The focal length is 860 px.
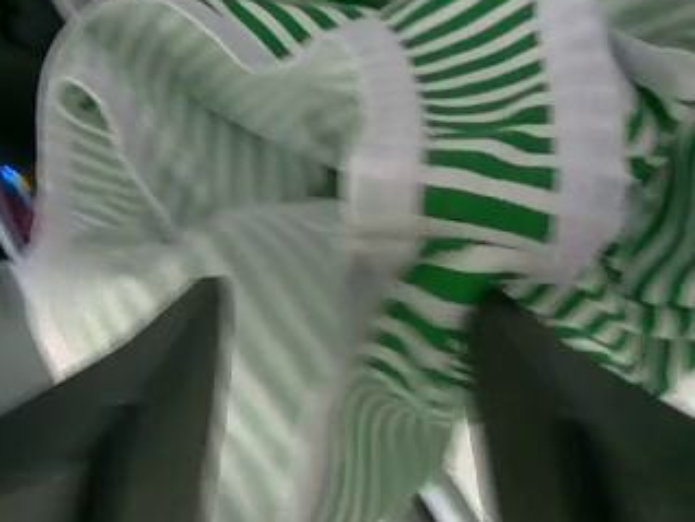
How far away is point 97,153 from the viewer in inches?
11.47

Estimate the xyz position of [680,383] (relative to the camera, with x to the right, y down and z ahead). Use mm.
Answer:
(110, 40, 286)

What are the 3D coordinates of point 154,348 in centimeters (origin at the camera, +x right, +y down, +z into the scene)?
(-2.5, 1.1, 11.1)

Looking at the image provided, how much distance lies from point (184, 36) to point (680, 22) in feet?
0.54

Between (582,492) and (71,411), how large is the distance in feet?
0.17

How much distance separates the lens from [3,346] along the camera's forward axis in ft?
1.60

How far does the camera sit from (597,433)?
3.28 inches

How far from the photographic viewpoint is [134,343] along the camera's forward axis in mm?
114

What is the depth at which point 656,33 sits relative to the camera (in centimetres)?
21.3

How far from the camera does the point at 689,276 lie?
0.24 metres

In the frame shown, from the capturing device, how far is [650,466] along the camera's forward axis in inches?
2.83

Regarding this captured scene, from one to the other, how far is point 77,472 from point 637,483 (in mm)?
46

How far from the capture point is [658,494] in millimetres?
62

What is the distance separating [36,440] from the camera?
0.08 meters

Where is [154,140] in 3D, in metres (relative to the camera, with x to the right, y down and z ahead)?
(-0.066, -0.041, 0.292)
